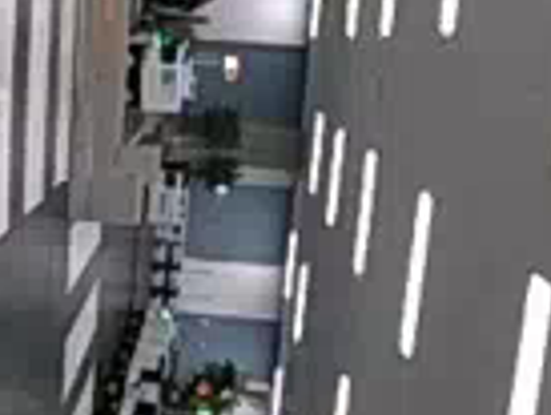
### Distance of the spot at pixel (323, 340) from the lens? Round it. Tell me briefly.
Depth: 34 ft.

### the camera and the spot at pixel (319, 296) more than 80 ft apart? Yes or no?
No.

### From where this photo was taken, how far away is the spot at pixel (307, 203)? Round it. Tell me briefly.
It's roughly 40 ft from the lens.

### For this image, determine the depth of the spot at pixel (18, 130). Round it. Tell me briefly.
I'd say 15 ft.

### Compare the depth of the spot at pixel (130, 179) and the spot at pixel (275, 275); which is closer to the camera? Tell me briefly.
The spot at pixel (130, 179) is the nearer one.

